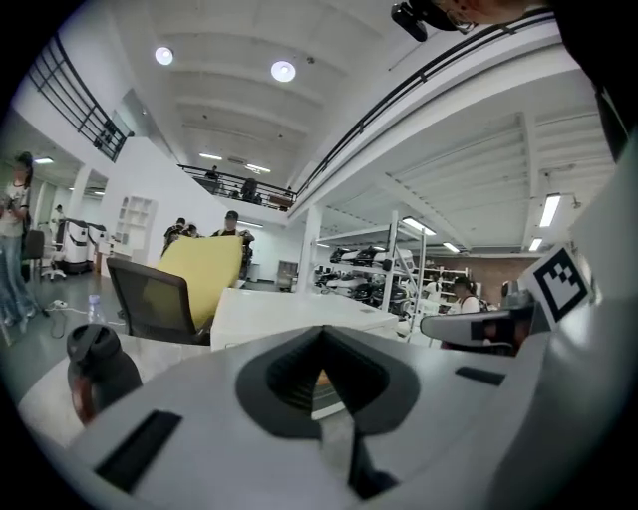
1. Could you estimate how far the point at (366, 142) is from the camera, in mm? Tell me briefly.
Seen from the camera, the point at (366, 142) lies at a depth of 1617 millimeters.
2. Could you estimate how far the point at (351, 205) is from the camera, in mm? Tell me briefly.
Seen from the camera, the point at (351, 205) lies at a depth of 3479 millimeters.
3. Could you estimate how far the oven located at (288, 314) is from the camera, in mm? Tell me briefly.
Seen from the camera, the oven located at (288, 314) lies at a depth of 282 millimeters.
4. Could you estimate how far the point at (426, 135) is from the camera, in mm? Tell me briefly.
Seen from the camera, the point at (426, 135) lies at a depth of 1039 millimeters.
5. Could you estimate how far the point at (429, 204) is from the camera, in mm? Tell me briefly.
Seen from the camera, the point at (429, 204) lies at a depth of 2628 millimeters.
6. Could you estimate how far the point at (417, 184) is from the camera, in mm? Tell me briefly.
Seen from the camera, the point at (417, 184) lies at a depth of 2164 millimeters.
